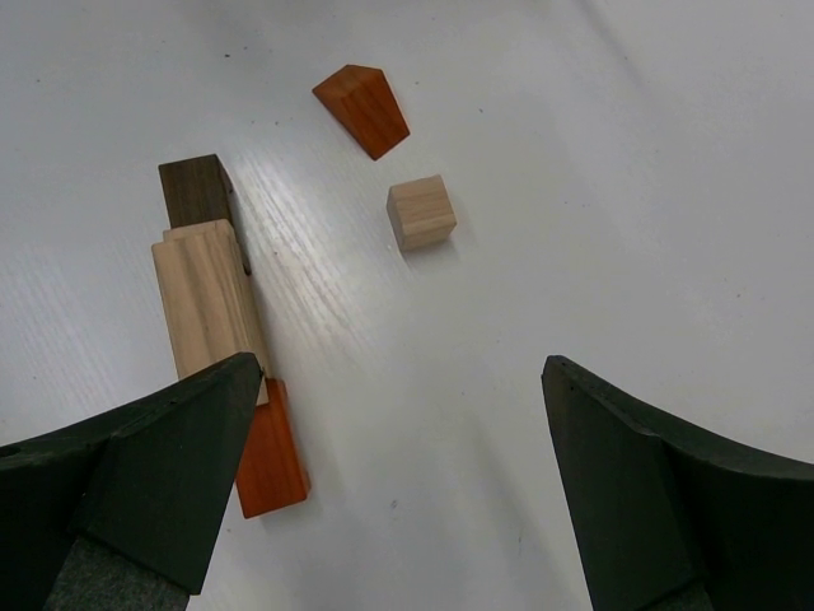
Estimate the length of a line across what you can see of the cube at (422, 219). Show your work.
True size ≈ 3.5 cm
Edges: (411, 183), (430, 243)
Size in the image = √((430 − 411)² + (243 − 183)²) = 63 px
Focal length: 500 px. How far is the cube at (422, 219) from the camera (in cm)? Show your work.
Distance from the camera = focal length × true size / size in the image = 500 × 3.5 / 63 = 27.8 cm
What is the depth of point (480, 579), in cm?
26.4
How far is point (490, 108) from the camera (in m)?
0.313
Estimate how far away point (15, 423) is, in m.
0.249
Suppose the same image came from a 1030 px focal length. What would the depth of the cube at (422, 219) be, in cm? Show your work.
Distance from the camera = focal length × true size / size in the image = 1030 × 3.5 / 63 = 57.2 cm
